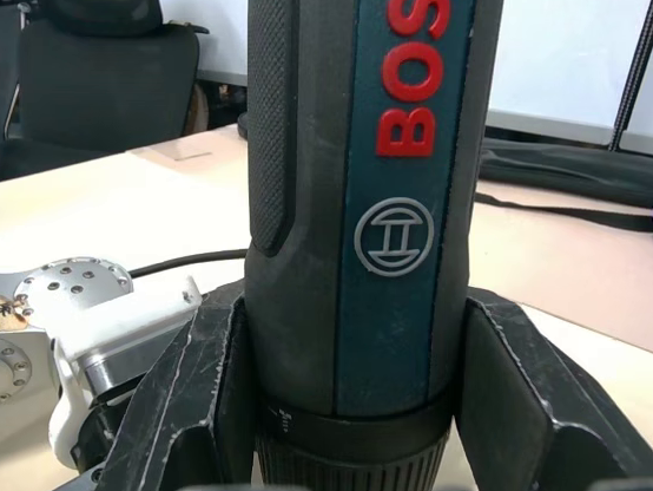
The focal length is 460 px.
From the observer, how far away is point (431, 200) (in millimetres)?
64

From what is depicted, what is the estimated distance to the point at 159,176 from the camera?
1.957 ft

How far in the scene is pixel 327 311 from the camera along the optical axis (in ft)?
0.217

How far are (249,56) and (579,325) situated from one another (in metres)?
0.329

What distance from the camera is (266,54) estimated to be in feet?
0.204

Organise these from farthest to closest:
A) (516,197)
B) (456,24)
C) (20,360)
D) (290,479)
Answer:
(516,197) → (20,360) → (290,479) → (456,24)

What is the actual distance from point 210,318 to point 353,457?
1.24 inches

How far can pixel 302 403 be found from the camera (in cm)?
7.2

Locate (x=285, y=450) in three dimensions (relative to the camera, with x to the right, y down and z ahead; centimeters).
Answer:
(-0.7, 3.4, 7.7)

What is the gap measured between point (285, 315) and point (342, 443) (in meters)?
0.023

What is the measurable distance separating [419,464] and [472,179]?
4.8 cm

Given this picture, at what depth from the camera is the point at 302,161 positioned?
62 millimetres

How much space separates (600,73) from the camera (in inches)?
28.55

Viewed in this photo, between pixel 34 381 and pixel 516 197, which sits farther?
pixel 516 197

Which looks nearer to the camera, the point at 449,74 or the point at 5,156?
the point at 449,74

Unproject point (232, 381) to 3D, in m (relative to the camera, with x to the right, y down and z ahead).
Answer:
(-0.013, 0.019, 0.064)

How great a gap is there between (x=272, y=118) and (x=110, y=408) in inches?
4.76

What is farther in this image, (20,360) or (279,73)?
(20,360)

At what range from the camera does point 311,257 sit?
0.211 ft

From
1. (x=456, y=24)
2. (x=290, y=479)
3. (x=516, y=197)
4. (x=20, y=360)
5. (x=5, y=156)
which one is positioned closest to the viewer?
(x=456, y=24)

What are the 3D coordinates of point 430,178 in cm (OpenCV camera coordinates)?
(1.4, -0.9, 6.3)

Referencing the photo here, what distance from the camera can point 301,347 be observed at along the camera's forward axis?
0.226 feet

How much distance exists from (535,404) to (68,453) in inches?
7.33
